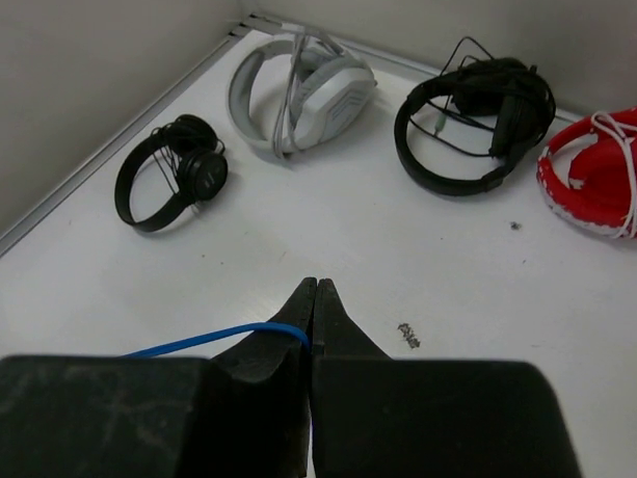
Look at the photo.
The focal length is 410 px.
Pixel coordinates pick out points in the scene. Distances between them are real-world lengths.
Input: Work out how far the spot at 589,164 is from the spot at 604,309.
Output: 0.140 metres
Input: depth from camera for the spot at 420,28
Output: 0.565 metres
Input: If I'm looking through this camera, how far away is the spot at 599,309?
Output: 0.372 metres
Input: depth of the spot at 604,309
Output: 0.371 metres
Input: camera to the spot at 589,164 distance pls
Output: 0.385 metres
